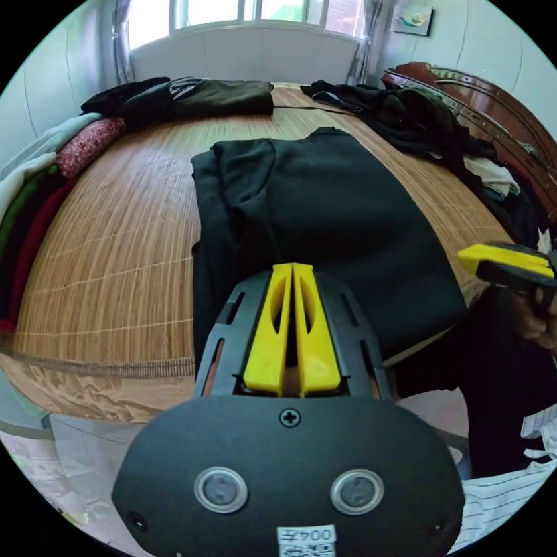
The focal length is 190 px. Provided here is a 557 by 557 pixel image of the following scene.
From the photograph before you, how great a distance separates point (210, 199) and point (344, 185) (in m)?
0.15

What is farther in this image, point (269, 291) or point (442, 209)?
point (442, 209)

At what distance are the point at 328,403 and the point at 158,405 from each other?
0.584ft

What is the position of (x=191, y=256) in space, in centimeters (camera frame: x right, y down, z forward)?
(-8.8, -2.2, 17.8)

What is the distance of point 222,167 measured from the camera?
0.631ft

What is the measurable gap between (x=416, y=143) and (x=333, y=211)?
21.08 inches

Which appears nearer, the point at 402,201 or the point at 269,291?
the point at 269,291

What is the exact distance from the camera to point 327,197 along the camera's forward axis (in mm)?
181

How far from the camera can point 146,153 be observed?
301 mm

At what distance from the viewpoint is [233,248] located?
14.9 centimetres

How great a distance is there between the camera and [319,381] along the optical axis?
62 mm

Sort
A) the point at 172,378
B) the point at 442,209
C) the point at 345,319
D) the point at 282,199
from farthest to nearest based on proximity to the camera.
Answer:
the point at 442,209 > the point at 282,199 > the point at 172,378 > the point at 345,319

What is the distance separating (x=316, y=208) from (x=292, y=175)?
0.06 m

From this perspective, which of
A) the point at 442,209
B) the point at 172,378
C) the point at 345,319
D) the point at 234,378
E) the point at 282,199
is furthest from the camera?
the point at 442,209

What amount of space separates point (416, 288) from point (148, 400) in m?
0.27

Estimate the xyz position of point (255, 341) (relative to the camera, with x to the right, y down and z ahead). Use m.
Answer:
(-0.010, 0.026, 0.076)

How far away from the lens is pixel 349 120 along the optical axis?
0.45 meters

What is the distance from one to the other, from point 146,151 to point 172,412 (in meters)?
0.50

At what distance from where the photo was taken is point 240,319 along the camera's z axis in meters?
0.09

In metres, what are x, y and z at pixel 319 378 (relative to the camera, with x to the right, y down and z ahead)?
(0.015, 0.037, 0.063)

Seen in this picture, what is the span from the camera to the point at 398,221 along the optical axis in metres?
0.17

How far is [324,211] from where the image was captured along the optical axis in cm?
16.9
